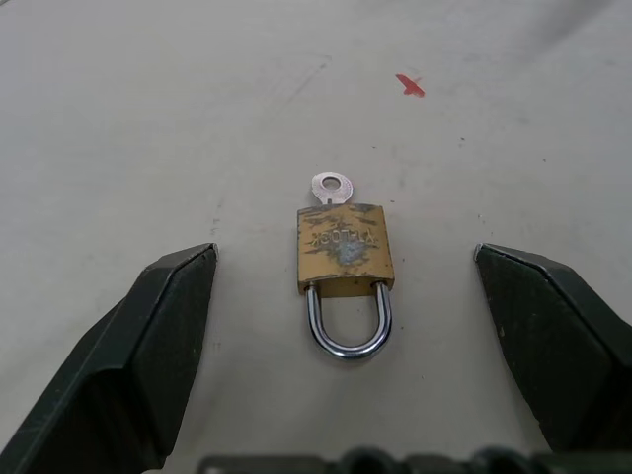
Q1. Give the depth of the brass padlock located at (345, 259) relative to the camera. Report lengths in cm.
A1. About 9.2 centimeters.

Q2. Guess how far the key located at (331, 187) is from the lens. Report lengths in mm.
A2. About 114 millimeters.

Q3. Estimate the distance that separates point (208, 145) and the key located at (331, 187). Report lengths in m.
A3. About 0.042 meters.

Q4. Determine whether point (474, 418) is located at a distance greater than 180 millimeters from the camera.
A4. No.

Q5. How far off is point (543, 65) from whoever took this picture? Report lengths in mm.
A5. About 143 millimeters.

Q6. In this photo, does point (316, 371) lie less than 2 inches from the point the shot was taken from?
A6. No.

